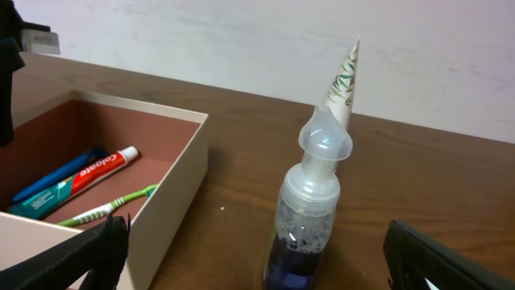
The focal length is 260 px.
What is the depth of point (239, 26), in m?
0.538
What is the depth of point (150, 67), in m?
0.627
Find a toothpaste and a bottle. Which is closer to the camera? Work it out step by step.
Toothpaste: pixel (42, 204), depth ≈ 27.6 cm
Bottle: pixel (310, 188), depth ≈ 17.0 cm
Depths: 17.0 < 27.6
Closer: bottle
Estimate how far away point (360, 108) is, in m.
0.583
